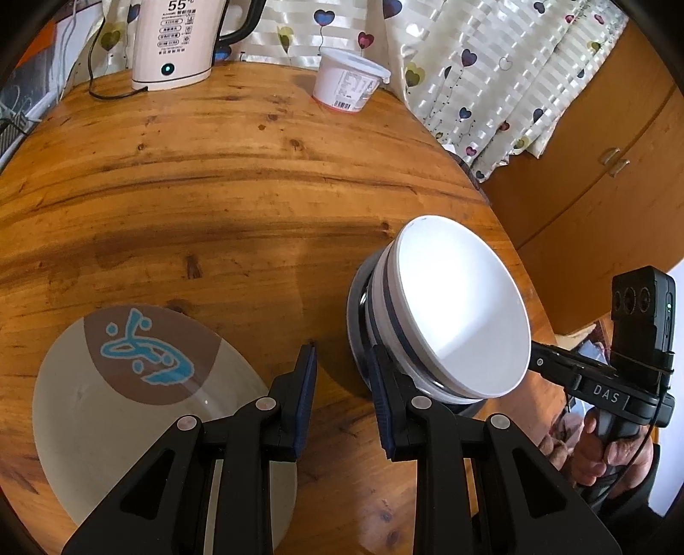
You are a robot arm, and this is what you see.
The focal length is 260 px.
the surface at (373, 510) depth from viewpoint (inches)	5
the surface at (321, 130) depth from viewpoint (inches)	12
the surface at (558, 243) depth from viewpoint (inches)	28
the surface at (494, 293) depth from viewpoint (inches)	6
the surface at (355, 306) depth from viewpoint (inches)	6
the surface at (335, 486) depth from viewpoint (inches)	5
